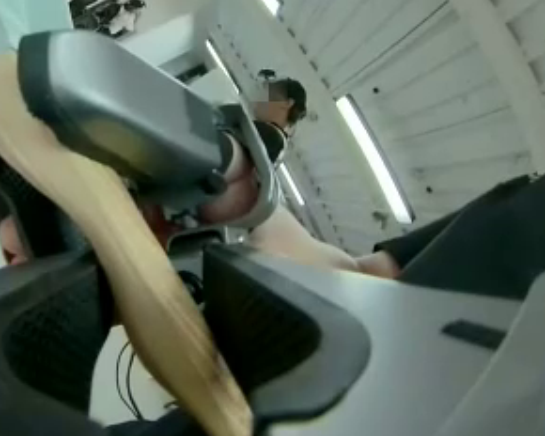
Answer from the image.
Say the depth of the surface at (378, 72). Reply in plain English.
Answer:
The depth of the surface at (378, 72) is 2.363 m.
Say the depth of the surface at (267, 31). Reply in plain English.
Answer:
The depth of the surface at (267, 31) is 3.173 m.
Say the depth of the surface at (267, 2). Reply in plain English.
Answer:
The depth of the surface at (267, 2) is 2.191 m.
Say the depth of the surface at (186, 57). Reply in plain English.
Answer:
The depth of the surface at (186, 57) is 4.514 m.
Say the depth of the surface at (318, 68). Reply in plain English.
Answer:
The depth of the surface at (318, 68) is 3.039 m.
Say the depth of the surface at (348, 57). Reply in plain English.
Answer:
The depth of the surface at (348, 57) is 2.523 m.
